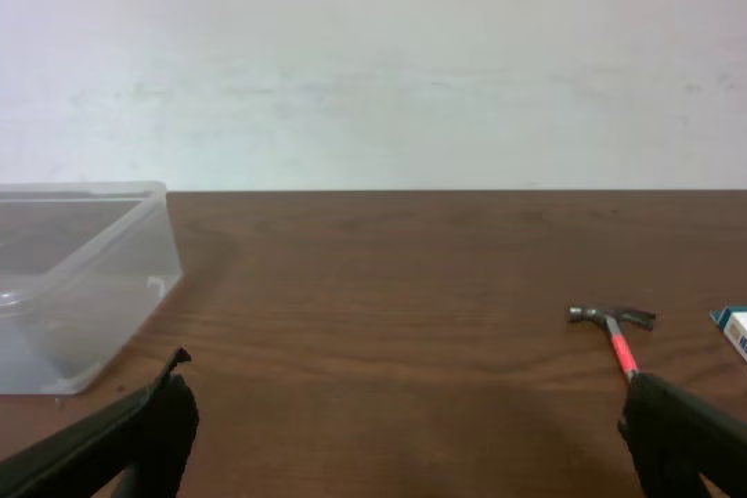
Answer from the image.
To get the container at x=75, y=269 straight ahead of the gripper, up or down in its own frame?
To aim directly at the container at x=75, y=269, the end effector must shift, in its own frame, down.
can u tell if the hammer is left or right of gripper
To grasp the hammer, the jaws have to slide right.
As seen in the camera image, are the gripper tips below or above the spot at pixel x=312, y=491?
The gripper tips appear above the spot at pixel x=312, y=491 in the camera image.
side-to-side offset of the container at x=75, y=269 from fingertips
The off-center distance of the container at x=75, y=269 from the gripper centerline is 0.223 metres left.
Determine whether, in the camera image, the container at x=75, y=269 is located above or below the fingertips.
The container at x=75, y=269 appears above the fingertips in the camera image.
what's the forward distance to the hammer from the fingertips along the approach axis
The forward distance from the fingertips along the gripper's axis to the hammer is 0.240 metres.
